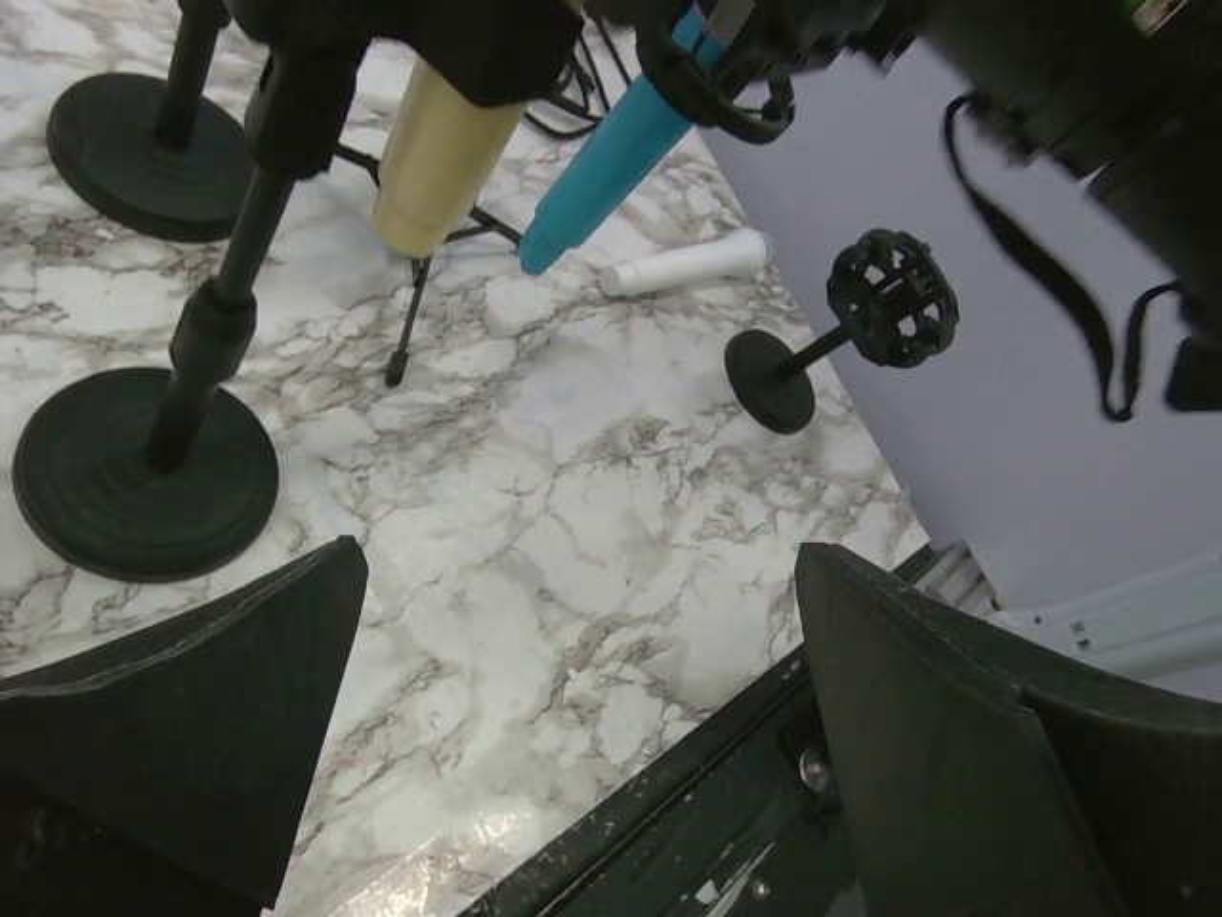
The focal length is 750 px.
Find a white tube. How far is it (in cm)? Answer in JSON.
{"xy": [745, 253], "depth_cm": 73.7}
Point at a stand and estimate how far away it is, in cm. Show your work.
Location: (149, 153)
Edges: (49, 143), (228, 115)
Size in pixels = sqrt((228 - 49)^2 + (143 - 115)^2) = 181 px
Actual size ≈ 10.0 cm
Distance = focal length * actual size / size in pixels = 750 * 10.0 / 181 = 41.4 cm
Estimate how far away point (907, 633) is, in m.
0.096
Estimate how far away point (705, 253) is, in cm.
70.7
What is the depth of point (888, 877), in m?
0.102
